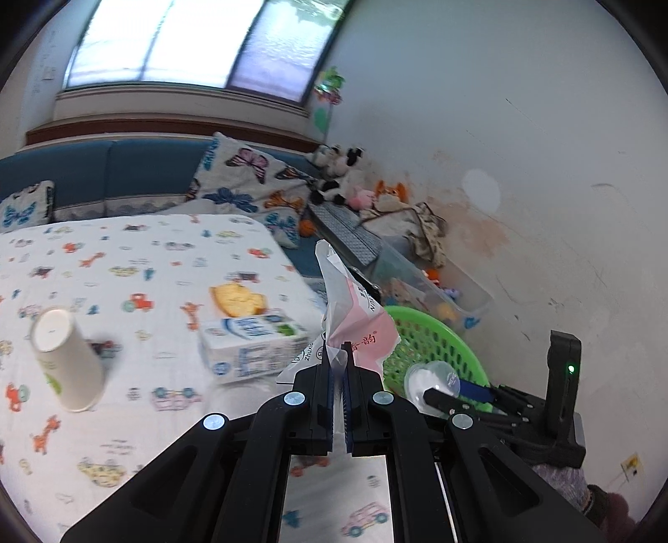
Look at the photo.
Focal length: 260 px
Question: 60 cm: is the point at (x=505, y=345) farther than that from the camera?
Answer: yep

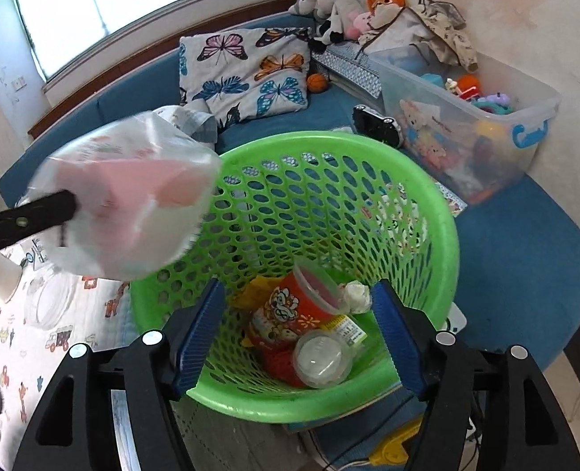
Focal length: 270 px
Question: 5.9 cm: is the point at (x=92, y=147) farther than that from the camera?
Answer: yep

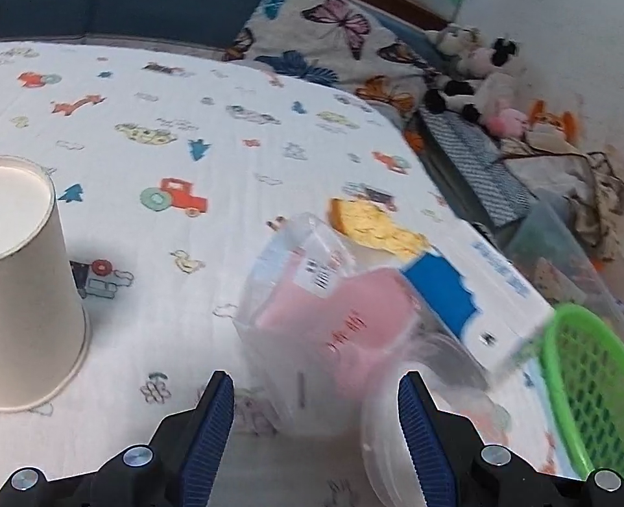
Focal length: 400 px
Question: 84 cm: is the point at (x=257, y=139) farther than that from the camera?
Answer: nope

